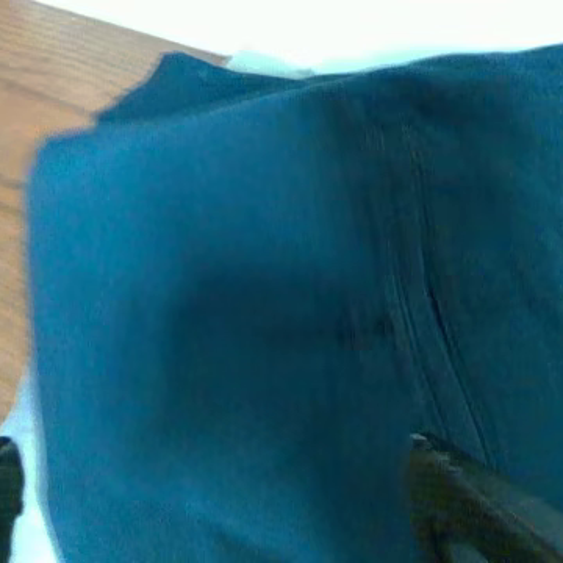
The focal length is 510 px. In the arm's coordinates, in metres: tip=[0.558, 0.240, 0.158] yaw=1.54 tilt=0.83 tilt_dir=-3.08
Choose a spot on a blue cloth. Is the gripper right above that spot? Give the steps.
Blue cloth: pixel (360, 258)
Going straight down, the gripper lands at: (237, 471)
Offset right in the image ~ 0.050 m
Offset up in the image ~ 0.078 m
Image right, in the arm's axes = (cos(yaw), sin(yaw)) = (cos(1.54), sin(1.54)) = (0.031, 1.000)
Image up, in the arm's axes = (-sin(yaw), cos(yaw)) = (-1.000, 0.031)
Move = offset right * image right + offset up * image up = 0.050 * (0.031, 1.000) + 0.078 * (-1.000, 0.031) = (-0.076, 0.052) m
New position = tip + move = (0.558, 0.240) + (-0.076, 0.052) = (0.482, 0.292) m
Length of the move = sqrt((-0.076)**2 + 0.052**2) = 0.092 m
Lined up (within 0.02 m)? 0.092 >= 0.02, so no
